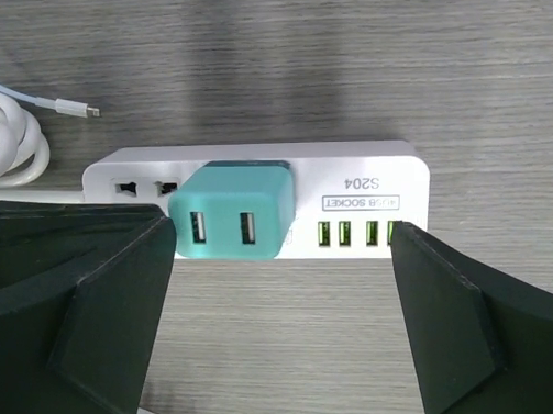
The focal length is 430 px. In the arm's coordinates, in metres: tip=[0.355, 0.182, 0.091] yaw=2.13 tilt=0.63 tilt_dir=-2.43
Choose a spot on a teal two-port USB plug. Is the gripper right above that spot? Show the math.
Teal two-port USB plug: at (232, 213)
Where the gripper would land: (280, 232)
Error right in the image ≈ -0.016 m
Error up in the image ≈ 0.006 m
Image right, in the arm's axes = (cos(yaw), sin(yaw)) = (cos(2.13), sin(2.13)) = (-0.531, 0.848)
Image up, in the arm's axes = (-sin(yaw), cos(yaw)) = (-0.848, -0.531)
Move = error right × image right + error up × image up = -0.016 × (-0.531, 0.848) + 0.006 × (-0.848, -0.531) = (0.003, -0.017) m
New position = tip + move = (0.355, 0.182) + (0.003, -0.017) = (0.358, 0.165) m
Length of the move = √(0.003² + (-0.017)²) = 0.017 m
Lined up (within 0.02 m)? 0.017 < 0.02, so yes
